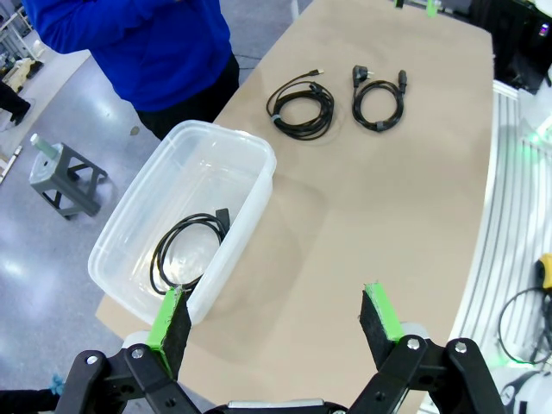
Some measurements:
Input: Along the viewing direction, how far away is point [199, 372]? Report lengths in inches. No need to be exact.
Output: 18in, roughly.
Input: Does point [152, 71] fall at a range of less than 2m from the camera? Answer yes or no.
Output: Yes
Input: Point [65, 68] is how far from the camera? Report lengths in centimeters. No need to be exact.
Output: The depth is 268cm.
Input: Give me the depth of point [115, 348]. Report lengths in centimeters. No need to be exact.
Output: Close to 139cm.
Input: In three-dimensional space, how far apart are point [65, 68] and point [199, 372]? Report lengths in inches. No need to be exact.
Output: 144in
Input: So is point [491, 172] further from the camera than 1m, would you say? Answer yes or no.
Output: No
